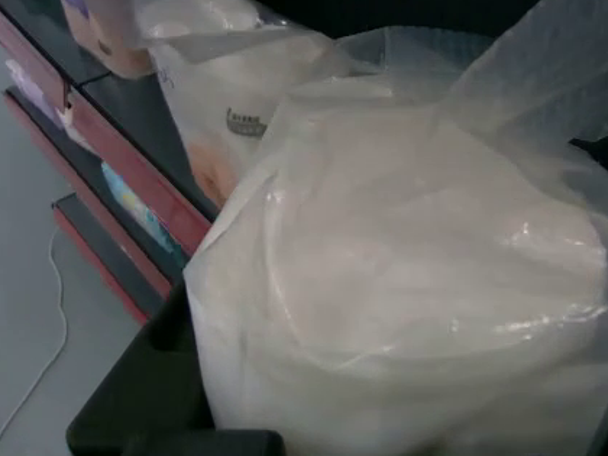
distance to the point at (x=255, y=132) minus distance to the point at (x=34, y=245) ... -129.7 centimetres
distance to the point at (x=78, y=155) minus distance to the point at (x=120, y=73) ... 53.7 centimetres
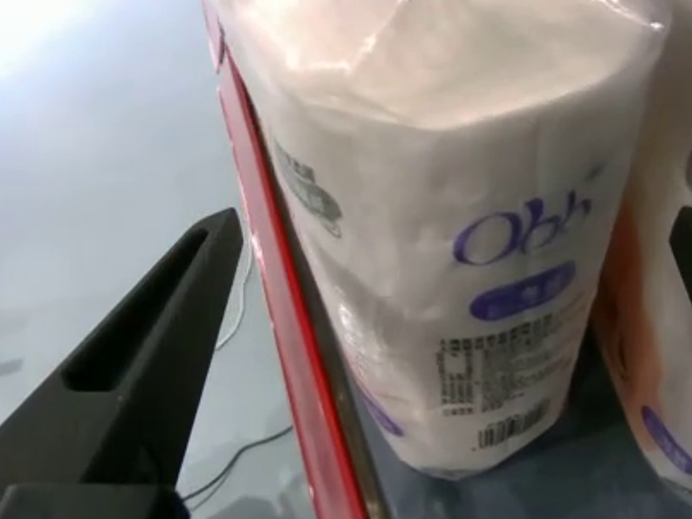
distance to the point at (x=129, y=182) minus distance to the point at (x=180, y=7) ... -50.7 centimetres
